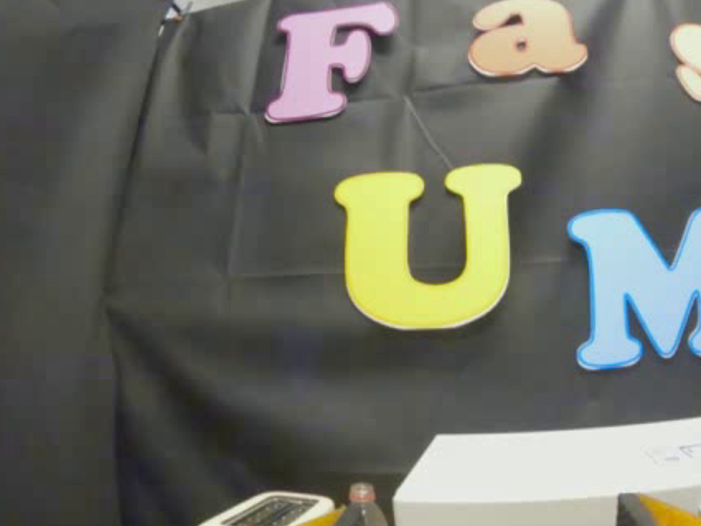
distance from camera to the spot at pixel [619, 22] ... 96.1 cm.
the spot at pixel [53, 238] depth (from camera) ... 91.1 cm.
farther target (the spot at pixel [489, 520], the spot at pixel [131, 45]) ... The spot at pixel [131, 45].
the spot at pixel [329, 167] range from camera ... 104.8 cm.
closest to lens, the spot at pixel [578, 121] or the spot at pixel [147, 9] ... The spot at pixel [578, 121].
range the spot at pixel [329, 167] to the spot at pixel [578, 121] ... 50.9 cm.
